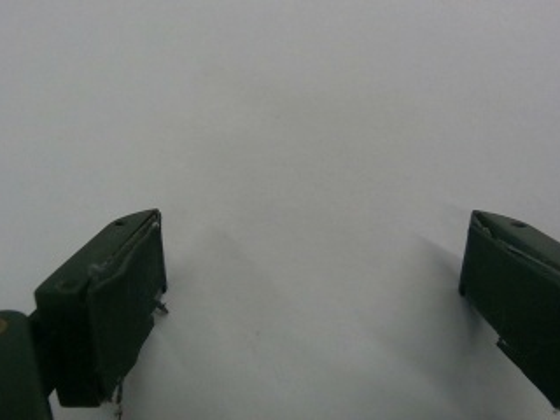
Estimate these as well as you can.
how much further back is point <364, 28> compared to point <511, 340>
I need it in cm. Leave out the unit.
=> 8.2
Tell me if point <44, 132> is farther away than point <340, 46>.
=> No
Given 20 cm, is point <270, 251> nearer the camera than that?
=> Yes
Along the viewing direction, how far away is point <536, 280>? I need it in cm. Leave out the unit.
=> 6.5
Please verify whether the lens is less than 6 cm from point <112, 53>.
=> No
